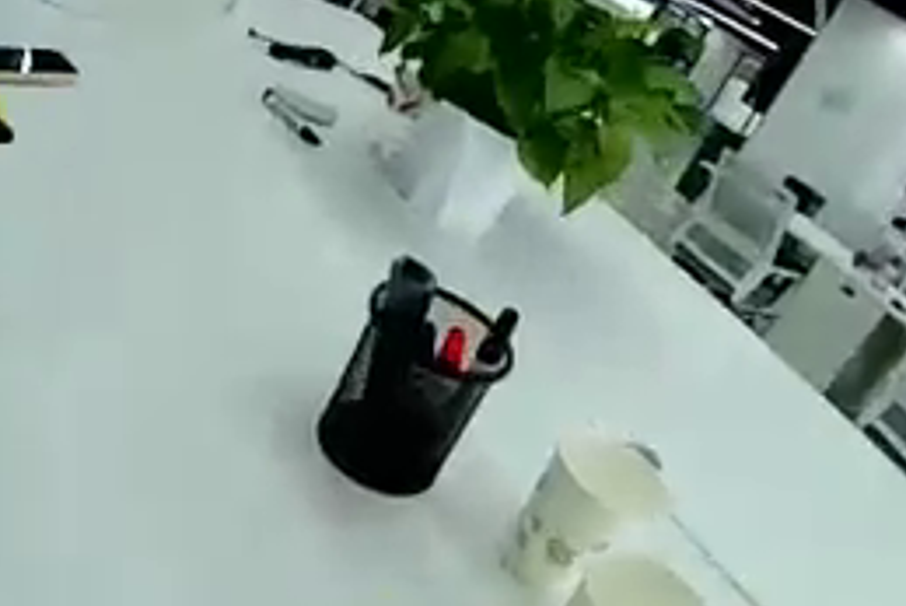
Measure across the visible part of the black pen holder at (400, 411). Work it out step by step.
True span ≈ 9.5 cm
Edges: (348, 363), (469, 417)
Span in the image = √((469 - 348)² + (417 - 363)²) = 133 px
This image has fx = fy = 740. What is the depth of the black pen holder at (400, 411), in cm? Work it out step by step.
Depth = focal length × true span / span in the image = 740 × 9.5 / 133 = 52.9 cm
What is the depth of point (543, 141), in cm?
80.3
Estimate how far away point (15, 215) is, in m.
0.564
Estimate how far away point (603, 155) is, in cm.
82.4
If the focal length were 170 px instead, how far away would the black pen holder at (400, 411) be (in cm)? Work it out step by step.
Depth = focal length × true span / span in the image = 170 × 9.5 / 133 = 12.1 cm
